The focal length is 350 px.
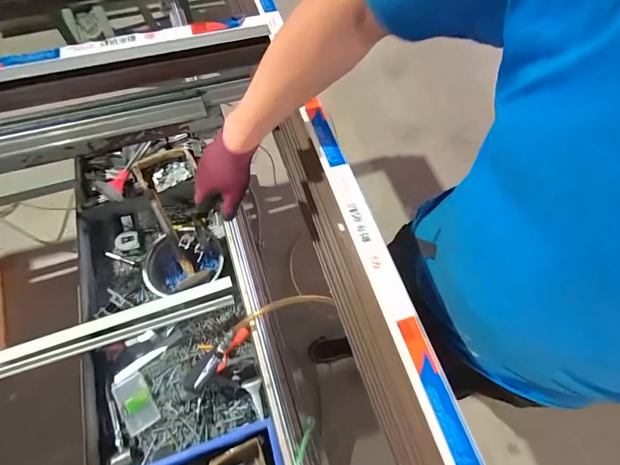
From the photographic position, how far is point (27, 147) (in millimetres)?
822

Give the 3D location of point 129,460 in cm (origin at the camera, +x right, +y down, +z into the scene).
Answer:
(-40.3, 50.8, 77.8)

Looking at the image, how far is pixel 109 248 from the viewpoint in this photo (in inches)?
41.14

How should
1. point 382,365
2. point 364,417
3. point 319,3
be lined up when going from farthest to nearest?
point 364,417
point 382,365
point 319,3

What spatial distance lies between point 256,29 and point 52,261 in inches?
58.72

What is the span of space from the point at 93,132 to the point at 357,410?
1240 millimetres

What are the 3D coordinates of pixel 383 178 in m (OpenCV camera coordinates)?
(0.370, -0.272, 1.748)

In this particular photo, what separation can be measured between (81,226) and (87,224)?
0.019 metres

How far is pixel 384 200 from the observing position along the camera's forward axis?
5.599 ft

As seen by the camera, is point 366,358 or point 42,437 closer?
point 366,358

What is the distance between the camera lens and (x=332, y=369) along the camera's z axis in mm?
1390

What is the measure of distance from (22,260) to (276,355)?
146.7 cm

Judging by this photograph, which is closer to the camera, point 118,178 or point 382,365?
point 382,365

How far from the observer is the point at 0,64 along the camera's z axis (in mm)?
591

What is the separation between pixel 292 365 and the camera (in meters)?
1.374

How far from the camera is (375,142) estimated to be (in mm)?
2032

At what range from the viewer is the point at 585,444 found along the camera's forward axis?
1.229 metres

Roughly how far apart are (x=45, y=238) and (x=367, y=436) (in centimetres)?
165.2

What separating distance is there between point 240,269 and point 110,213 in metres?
0.511

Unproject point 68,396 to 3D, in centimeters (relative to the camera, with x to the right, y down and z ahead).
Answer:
(-96.0, 65.5, 139.2)

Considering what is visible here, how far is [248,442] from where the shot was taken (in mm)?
748

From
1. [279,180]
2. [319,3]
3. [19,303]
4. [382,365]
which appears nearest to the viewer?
[319,3]

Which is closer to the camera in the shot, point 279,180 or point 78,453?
point 78,453
